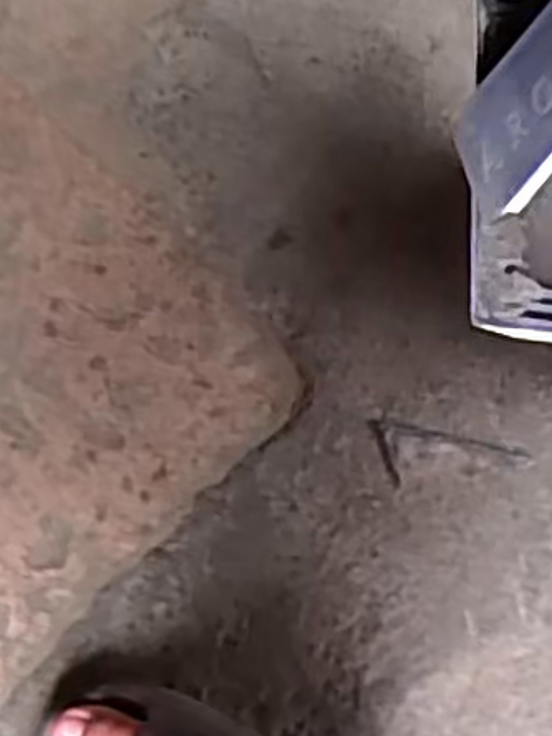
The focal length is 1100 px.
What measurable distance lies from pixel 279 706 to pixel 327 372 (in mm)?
215

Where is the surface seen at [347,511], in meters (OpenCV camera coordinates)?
(0.048, 0.093, 0.744)

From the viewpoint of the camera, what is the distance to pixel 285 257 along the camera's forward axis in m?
0.797

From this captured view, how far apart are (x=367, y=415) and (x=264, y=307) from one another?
0.348 feet

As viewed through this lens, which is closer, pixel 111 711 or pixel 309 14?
pixel 111 711

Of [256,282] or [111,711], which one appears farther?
[256,282]

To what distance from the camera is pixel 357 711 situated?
2.294ft

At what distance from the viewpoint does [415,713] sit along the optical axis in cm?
70.1

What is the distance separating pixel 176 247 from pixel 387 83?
0.215 metres

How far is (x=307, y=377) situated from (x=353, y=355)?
1.40 inches

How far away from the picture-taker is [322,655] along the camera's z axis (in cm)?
71.5

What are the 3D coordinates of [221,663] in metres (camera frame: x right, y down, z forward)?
(-0.032, 0.180, 0.714)

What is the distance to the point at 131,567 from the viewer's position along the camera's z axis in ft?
2.426

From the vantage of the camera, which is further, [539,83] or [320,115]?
[320,115]

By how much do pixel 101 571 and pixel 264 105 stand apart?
1.183ft

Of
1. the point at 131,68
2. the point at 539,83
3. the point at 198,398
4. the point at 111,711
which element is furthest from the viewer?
the point at 131,68

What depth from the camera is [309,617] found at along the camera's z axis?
0.723 meters

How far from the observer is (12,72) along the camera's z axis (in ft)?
2.794

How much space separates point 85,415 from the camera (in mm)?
766

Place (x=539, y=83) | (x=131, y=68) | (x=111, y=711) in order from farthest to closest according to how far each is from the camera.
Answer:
1. (x=131, y=68)
2. (x=111, y=711)
3. (x=539, y=83)

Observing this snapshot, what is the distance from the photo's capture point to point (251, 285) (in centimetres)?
79.1

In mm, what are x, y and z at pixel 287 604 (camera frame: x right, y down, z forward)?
(9, 148, 727)

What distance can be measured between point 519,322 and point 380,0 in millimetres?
766
